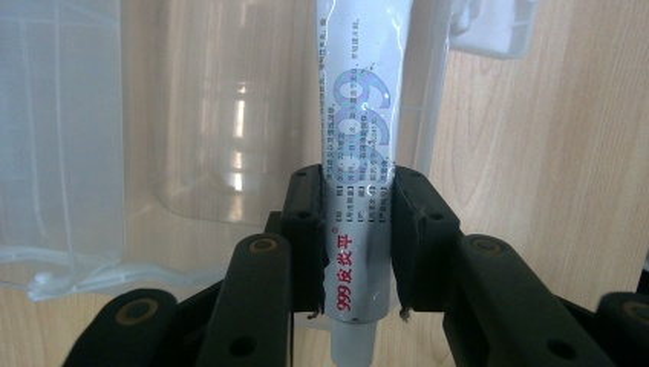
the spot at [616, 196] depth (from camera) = 21.8 cm
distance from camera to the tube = 9.3 cm
